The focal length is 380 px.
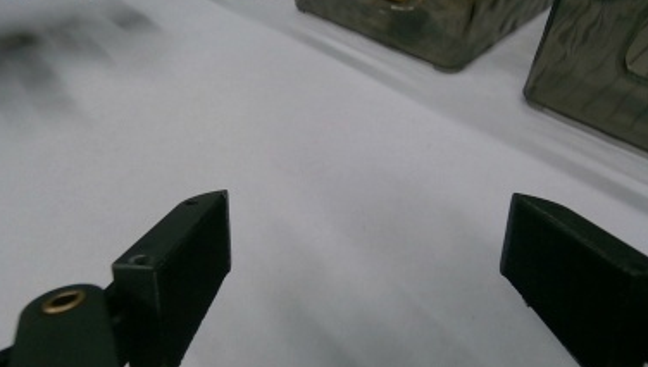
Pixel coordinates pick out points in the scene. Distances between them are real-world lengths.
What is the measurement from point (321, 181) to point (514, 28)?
0.165m

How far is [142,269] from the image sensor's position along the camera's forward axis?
62 mm

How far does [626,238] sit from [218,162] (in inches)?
7.00

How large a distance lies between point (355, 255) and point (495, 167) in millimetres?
76

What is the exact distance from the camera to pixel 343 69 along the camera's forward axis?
23.1 cm

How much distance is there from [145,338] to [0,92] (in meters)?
0.295

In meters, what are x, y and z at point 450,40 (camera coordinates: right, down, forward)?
(0.069, -0.078, 0.203)

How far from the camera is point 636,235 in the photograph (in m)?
0.138

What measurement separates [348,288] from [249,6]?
26.1 cm

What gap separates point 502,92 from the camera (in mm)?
199

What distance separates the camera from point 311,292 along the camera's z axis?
5.48 inches

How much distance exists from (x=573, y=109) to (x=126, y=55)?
0.289 metres

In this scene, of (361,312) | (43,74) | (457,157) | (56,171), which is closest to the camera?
(361,312)

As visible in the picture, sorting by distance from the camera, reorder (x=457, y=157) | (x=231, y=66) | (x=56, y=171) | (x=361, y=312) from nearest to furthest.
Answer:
(x=361, y=312), (x=457, y=157), (x=56, y=171), (x=231, y=66)

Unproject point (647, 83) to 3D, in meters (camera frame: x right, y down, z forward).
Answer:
(0.128, -0.040, 0.146)

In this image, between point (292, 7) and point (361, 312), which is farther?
point (292, 7)

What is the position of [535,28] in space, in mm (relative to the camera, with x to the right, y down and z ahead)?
(135, -99, 236)

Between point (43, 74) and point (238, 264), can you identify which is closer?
point (238, 264)

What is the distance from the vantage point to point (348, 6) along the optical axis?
0.799ft

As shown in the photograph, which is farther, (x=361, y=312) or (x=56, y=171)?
(x=56, y=171)

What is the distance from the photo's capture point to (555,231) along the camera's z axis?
0.254 feet

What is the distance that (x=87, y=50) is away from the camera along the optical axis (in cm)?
29.0

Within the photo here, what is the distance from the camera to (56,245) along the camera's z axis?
16.9cm
